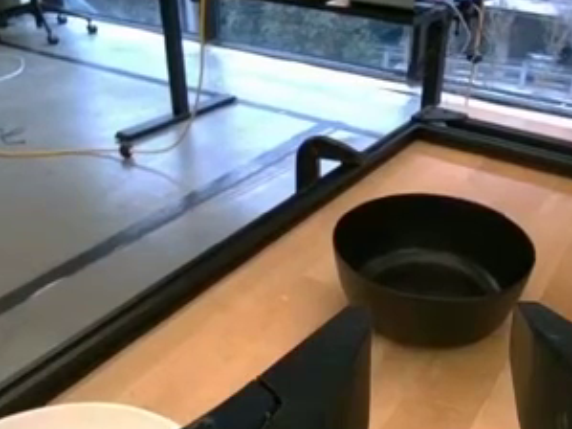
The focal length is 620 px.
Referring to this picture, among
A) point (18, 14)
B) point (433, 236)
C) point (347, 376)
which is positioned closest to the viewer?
point (347, 376)

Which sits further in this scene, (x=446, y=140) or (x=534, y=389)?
(x=446, y=140)

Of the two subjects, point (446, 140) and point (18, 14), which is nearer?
point (446, 140)

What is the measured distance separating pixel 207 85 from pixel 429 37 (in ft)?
6.223

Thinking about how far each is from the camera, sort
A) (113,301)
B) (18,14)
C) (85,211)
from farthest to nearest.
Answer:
(18,14) → (85,211) → (113,301)

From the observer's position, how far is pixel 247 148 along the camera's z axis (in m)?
3.036

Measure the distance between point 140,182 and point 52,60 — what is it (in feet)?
6.409

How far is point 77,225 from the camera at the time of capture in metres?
2.389

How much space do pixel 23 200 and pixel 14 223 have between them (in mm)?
191

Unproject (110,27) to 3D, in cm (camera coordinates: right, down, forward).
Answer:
(-126.4, -137.0, 483.6)

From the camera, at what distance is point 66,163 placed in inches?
112.79

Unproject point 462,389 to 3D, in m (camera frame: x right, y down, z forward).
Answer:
(0.120, 0.120, 0.408)

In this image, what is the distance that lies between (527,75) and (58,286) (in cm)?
243.1

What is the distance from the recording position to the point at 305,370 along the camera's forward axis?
0.077 metres

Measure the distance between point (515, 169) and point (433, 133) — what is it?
12.4 cm

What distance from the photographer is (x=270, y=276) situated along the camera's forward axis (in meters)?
0.535

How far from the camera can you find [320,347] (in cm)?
8.4

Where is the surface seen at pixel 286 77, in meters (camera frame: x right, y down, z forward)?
(0.015, -0.862, 3.979)

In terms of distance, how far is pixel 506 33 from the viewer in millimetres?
3071

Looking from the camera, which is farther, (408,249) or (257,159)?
(257,159)

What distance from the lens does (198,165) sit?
2.855m

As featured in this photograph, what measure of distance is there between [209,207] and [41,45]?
270.0cm

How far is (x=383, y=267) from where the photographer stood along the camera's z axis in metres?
0.530
